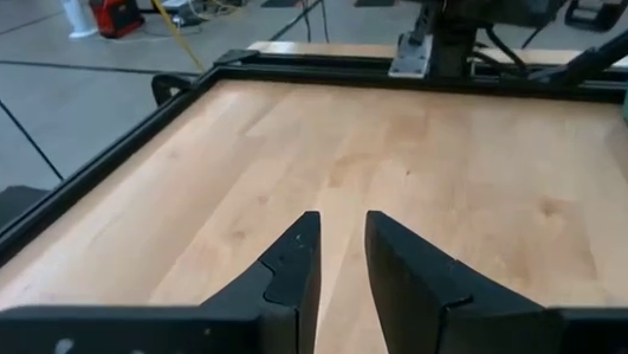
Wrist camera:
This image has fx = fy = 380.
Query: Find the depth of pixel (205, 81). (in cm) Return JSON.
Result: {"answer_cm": 60.0}
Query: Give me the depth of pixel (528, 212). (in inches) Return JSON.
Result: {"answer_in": 13.5}
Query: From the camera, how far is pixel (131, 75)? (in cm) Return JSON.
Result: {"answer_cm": 295.3}
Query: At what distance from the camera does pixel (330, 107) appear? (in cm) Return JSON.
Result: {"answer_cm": 53.0}
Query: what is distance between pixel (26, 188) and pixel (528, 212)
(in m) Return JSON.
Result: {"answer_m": 2.231}
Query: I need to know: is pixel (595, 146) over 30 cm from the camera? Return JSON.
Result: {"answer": true}
